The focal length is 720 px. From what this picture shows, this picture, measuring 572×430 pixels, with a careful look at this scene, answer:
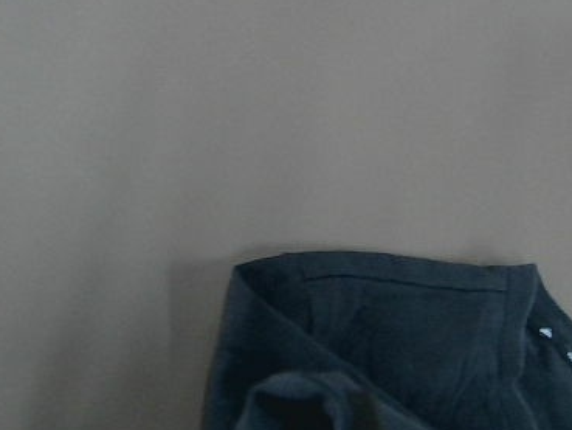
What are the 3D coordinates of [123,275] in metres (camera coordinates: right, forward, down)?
(-0.059, 0.264, 0.022)

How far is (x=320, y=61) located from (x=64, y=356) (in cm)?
18.0

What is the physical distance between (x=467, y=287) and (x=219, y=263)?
133mm

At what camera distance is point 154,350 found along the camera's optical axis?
264mm

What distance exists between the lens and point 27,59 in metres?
0.265

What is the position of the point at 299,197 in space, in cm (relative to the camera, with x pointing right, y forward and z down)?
(0.6, 31.7, -0.8)

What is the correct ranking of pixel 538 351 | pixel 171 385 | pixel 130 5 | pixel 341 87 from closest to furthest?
pixel 171 385
pixel 130 5
pixel 341 87
pixel 538 351

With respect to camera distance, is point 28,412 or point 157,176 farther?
point 157,176

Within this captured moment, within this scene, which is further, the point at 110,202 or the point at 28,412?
the point at 110,202

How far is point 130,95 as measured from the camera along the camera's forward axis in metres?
0.284

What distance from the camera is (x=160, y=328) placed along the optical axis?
0.267 m

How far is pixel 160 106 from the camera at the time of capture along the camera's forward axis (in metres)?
0.289

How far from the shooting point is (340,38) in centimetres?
35.3

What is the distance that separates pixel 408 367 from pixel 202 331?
102mm

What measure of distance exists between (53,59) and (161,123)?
48 millimetres

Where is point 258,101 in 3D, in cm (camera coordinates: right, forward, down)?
(-1.2, 31.7, -5.0)

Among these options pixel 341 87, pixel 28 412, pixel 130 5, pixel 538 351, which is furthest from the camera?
pixel 538 351

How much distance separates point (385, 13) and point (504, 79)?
88 millimetres

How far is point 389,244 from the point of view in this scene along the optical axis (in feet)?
1.118

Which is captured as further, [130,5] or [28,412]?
[130,5]

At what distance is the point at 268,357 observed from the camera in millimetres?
280

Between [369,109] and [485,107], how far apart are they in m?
0.085

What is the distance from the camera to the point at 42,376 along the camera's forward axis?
0.240 meters
